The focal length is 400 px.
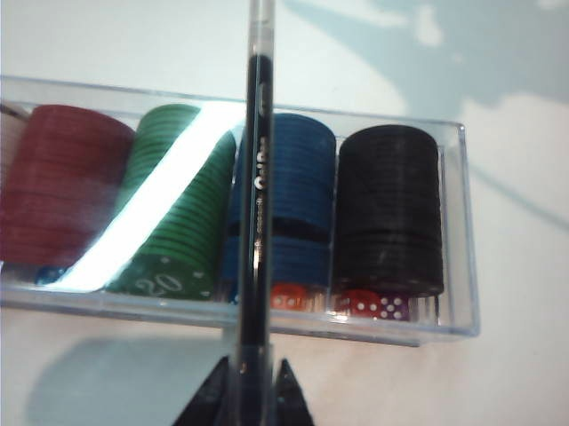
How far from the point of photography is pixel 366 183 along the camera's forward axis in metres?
0.139

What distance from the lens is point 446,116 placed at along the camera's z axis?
0.197m

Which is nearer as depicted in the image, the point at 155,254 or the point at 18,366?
the point at 155,254

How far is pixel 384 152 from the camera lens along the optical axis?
14.1 cm

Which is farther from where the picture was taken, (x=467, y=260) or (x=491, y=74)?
(x=491, y=74)

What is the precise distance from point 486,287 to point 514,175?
0.056m

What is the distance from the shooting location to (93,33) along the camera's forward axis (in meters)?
0.204

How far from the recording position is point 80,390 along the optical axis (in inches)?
5.76

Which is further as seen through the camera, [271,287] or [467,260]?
[467,260]

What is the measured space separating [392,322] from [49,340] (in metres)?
0.126

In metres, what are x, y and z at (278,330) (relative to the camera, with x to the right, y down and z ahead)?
(-0.005, 0.045, 0.155)

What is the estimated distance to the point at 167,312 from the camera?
0.469 ft

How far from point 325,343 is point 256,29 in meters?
0.157

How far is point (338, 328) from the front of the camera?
14.4 cm

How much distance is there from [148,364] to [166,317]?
0.058 feet

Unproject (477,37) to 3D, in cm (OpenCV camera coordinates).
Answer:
(9.9, -9.4, 21.6)

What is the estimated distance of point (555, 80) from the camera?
20.8 cm

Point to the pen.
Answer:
(256, 223)
